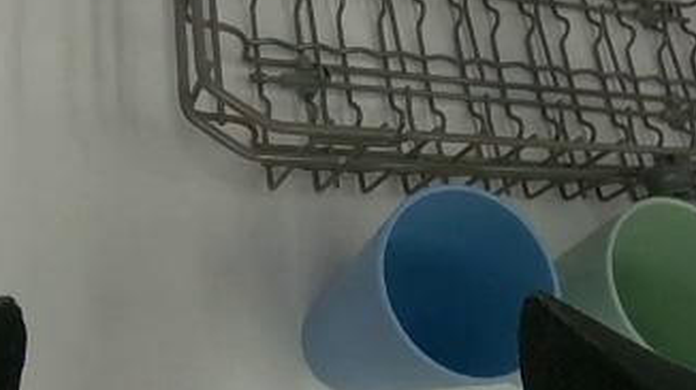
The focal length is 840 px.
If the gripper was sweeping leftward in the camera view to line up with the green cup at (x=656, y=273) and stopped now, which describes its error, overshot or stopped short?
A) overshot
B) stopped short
A) overshot
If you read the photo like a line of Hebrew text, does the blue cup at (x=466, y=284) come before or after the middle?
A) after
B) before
B) before
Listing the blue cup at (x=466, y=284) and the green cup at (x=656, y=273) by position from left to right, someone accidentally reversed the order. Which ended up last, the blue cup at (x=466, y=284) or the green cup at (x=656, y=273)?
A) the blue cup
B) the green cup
A) the blue cup
